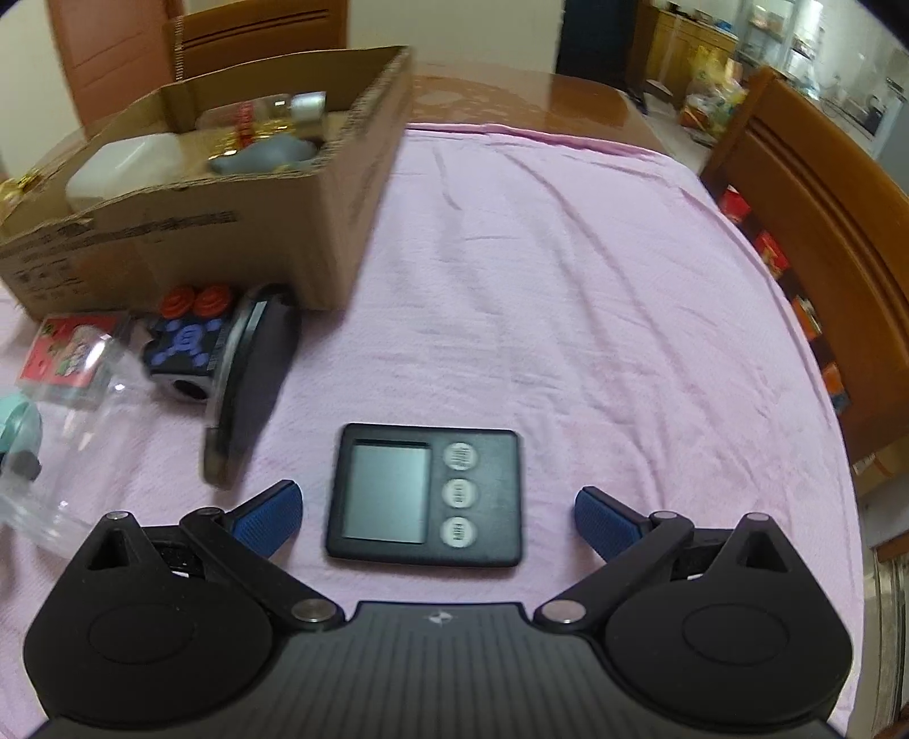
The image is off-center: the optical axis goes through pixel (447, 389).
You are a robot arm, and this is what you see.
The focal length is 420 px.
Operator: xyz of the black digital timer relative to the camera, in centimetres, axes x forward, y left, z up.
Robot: (14.4, 0.5, -3.7)
